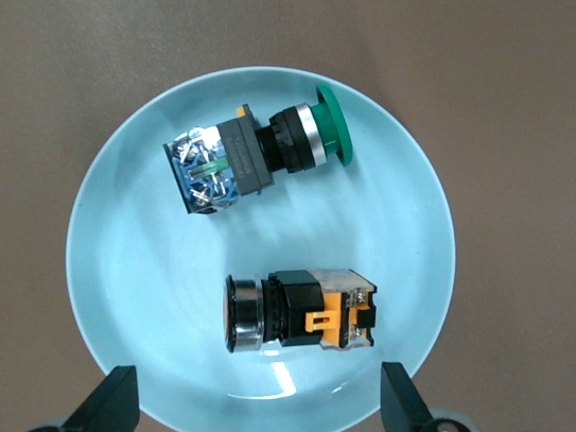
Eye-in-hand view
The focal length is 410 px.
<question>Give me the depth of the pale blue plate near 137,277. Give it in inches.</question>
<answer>8.2 in</answer>
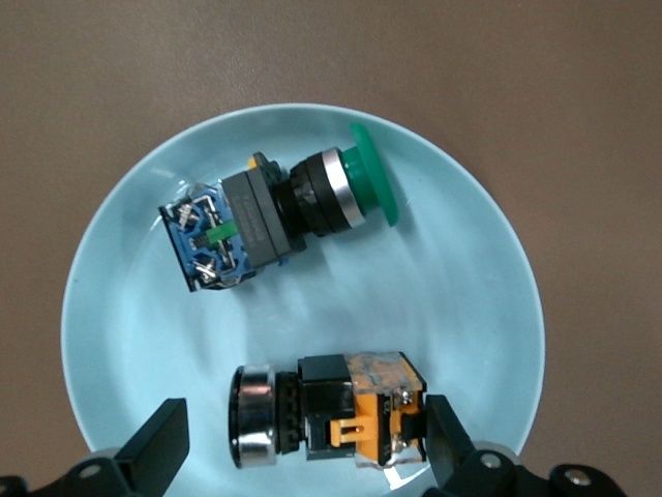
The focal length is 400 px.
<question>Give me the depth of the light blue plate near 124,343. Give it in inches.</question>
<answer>6.8 in</answer>
